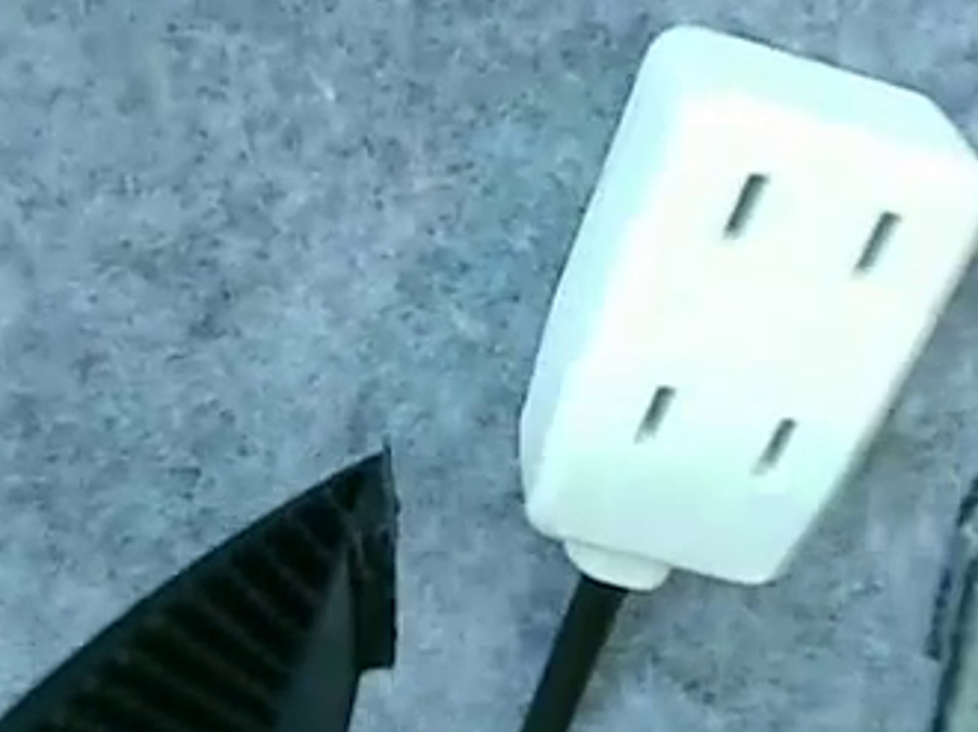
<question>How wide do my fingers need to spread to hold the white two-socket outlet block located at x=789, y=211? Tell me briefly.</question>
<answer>I'd estimate 3.2 cm.</answer>
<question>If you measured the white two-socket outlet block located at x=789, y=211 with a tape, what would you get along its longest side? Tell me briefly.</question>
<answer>About 5.4 cm, I think.</answer>
